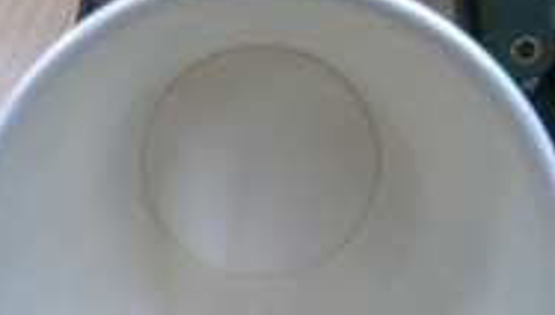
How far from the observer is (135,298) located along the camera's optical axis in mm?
106

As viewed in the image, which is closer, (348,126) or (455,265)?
(455,265)

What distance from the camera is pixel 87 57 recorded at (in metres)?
0.07

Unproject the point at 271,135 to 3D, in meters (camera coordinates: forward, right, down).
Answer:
(0.131, -0.002, -0.004)

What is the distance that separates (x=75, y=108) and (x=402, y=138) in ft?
0.18

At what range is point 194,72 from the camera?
0.13 m

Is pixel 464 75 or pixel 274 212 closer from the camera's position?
pixel 464 75

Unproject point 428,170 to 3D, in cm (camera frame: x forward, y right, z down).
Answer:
(10.3, 2.3, 0.2)

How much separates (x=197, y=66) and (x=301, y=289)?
0.05 meters

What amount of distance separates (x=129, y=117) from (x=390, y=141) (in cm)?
4.7

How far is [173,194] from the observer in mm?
135

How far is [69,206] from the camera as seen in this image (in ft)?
0.30

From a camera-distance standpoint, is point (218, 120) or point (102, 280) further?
point (218, 120)

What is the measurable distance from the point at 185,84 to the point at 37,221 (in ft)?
0.17

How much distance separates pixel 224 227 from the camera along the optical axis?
0.451 feet

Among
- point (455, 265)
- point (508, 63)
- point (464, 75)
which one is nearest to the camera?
point (464, 75)

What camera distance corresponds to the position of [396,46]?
0.252 ft

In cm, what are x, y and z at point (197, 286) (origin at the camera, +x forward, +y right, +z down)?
(12.7, -1.6, 2.6)

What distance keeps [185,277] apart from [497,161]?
69 mm

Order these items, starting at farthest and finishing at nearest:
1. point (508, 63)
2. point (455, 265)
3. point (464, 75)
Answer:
point (508, 63)
point (455, 265)
point (464, 75)

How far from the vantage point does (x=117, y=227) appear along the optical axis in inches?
4.40

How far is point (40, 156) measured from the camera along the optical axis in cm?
7.8
